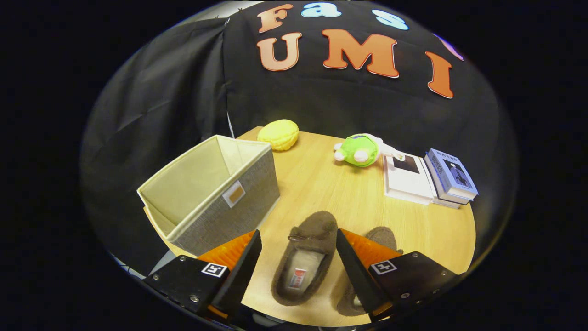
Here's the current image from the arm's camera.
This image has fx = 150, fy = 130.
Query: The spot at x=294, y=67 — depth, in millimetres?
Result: It's about 633 millimetres away.
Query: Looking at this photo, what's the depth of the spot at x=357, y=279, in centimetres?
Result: I'd say 7.0 centimetres.
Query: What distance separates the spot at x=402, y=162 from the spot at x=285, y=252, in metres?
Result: Straight line: 0.503 metres.
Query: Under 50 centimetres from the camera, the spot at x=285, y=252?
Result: yep
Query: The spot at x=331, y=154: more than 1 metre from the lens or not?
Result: nope
